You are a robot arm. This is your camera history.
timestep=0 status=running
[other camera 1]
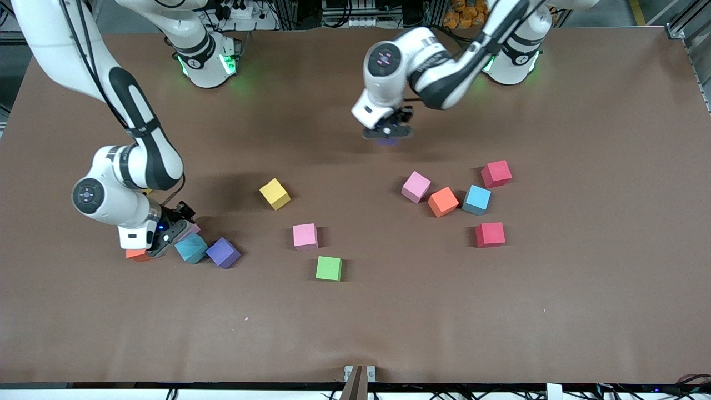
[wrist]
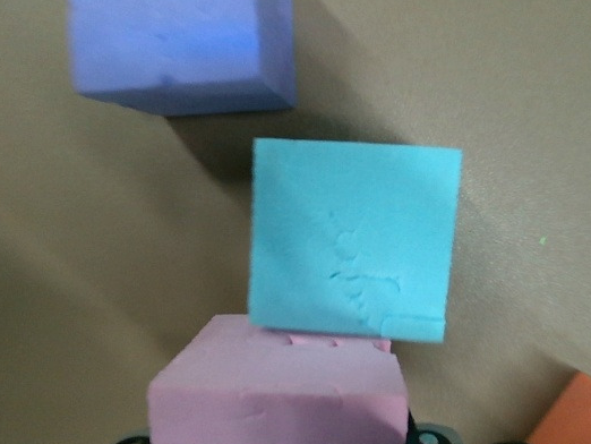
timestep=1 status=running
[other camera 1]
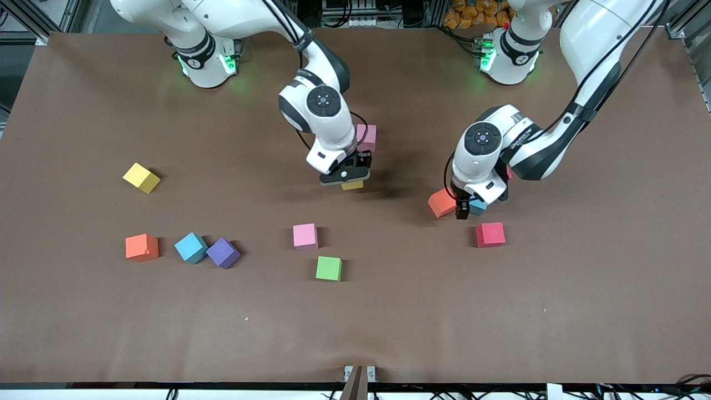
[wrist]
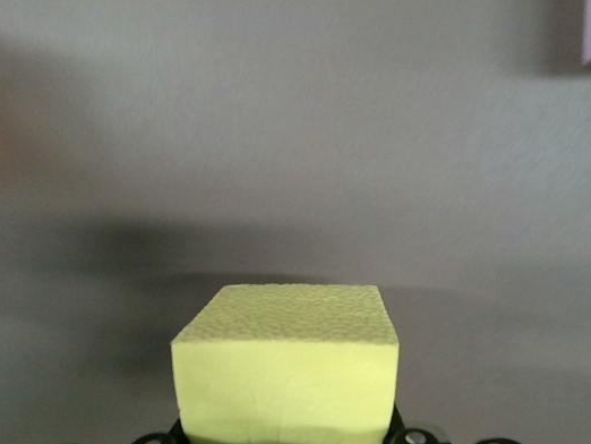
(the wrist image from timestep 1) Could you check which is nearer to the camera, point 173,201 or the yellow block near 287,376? The yellow block near 287,376
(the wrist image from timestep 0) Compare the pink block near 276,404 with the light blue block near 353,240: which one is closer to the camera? The pink block
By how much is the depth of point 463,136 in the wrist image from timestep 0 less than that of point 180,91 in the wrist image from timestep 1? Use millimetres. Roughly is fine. 65 mm
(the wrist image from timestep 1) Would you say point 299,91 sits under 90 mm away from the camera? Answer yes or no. No
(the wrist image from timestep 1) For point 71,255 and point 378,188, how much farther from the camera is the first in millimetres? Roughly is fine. 35 mm
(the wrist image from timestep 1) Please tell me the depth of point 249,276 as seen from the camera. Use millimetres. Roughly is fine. 241 mm
